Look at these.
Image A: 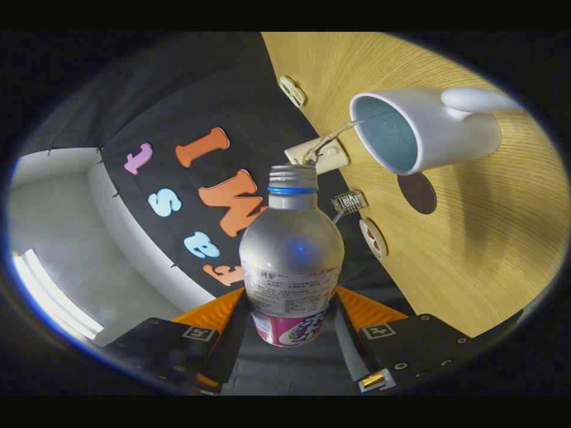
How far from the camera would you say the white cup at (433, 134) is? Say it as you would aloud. Seven centimetres
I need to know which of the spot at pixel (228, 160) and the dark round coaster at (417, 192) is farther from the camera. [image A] The spot at pixel (228, 160)
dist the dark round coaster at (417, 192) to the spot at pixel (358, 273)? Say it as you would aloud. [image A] One hundred three centimetres
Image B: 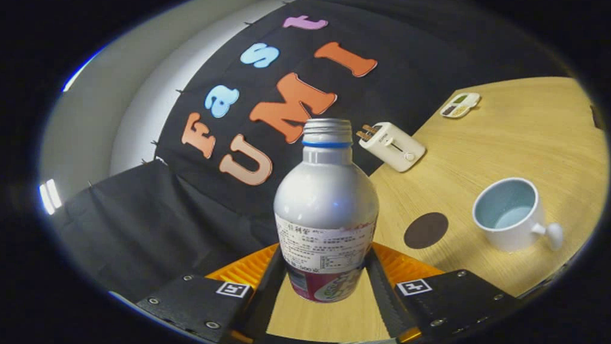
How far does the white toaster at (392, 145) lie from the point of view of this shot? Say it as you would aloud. Fifty-two centimetres
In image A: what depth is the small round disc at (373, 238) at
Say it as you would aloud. Sixty-one centimetres
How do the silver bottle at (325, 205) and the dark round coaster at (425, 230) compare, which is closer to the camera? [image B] The silver bottle
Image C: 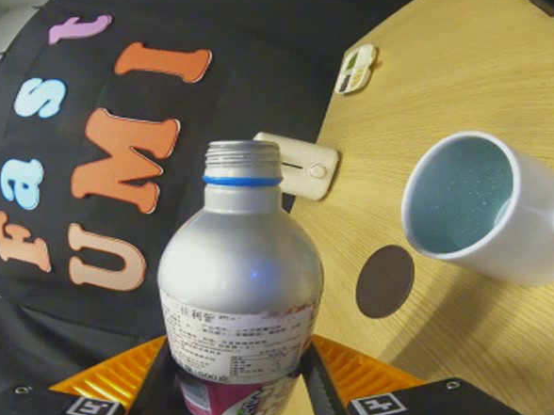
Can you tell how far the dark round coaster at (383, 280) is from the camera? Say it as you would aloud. Thirty-two centimetres
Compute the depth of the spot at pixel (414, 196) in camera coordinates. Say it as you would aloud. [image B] Forty-two centimetres
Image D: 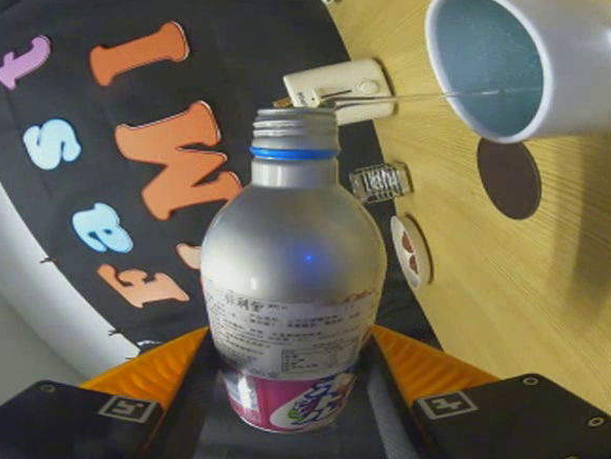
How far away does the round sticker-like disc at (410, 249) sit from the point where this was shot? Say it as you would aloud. Sixty-seven centimetres
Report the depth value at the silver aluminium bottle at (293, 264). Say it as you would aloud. Nine centimetres
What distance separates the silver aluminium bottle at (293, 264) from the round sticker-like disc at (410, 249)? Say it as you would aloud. Sixty-two centimetres
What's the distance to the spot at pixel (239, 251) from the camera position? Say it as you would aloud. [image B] One hundred two centimetres
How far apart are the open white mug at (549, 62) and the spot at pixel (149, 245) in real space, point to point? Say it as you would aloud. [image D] One hundred seven centimetres
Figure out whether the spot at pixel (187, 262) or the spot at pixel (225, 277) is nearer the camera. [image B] The spot at pixel (225, 277)
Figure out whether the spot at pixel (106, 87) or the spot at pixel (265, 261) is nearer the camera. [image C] The spot at pixel (265, 261)
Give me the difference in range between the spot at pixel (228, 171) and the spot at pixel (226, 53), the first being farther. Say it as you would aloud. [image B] Thirty-two centimetres
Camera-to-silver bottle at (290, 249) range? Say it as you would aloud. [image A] Nine centimetres
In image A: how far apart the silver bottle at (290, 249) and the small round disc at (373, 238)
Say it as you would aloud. Sixty centimetres
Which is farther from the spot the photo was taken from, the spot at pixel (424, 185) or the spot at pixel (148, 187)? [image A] The spot at pixel (148, 187)
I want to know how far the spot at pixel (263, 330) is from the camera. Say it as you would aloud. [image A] Eleven centimetres
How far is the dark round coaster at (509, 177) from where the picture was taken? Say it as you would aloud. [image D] Twenty-eight centimetres
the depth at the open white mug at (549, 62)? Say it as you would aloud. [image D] Seven centimetres
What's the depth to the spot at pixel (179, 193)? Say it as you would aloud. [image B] One hundred eight centimetres
